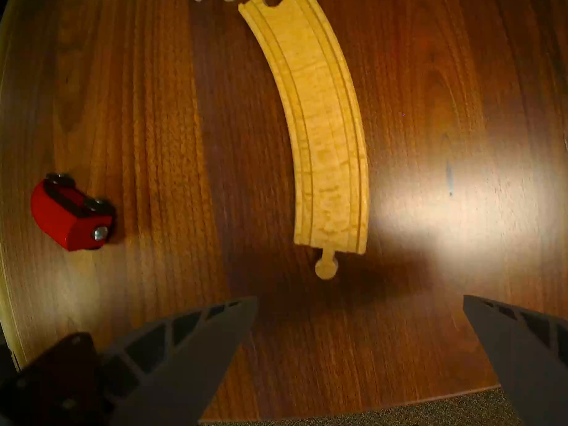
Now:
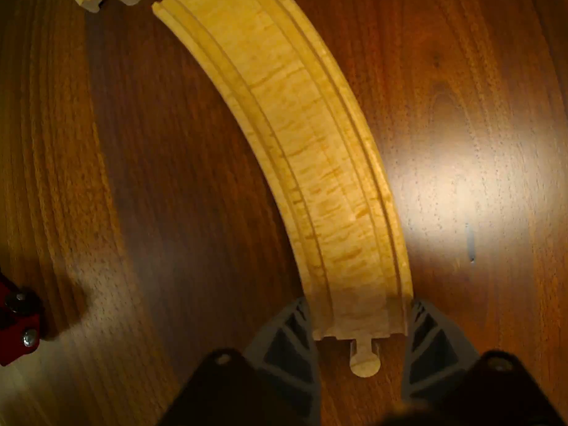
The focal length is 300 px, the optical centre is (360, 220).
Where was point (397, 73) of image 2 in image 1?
[406, 63]
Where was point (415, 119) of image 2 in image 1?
[416, 94]
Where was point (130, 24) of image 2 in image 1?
[226, 13]
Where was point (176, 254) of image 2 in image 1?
[243, 173]
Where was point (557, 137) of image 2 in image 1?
[515, 113]
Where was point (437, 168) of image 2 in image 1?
[429, 127]
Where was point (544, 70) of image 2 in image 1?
[507, 67]
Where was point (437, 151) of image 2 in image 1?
[429, 116]
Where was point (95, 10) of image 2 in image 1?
out of view
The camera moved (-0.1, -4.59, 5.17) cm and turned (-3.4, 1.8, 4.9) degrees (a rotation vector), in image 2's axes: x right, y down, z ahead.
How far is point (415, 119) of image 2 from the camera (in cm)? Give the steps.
In image 1: (416, 94)
Lens distortion: small
Corrected for the turn = (416, 94) rotated by (3.4, -1.8, -4.9) degrees = (396, 69)
Shift in y = 69 − 119 = -50 px
Pixels from centre = 69 − 220 = -151 px
Depth = (focal length × move down − pixels from centre × move ahead) ÷ shift = (300 × (-4.59) − (-151) × 5.17) ÷ (-50) = (-1377 − (-780.67)) ÷ (-50) = -596.33 ÷ (-50) = 11.9 cm
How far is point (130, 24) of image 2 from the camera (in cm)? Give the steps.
In image 1: (226, 13)
Lens distortion: too large to triangulate
Depth by eye ≈ 10.6 cm
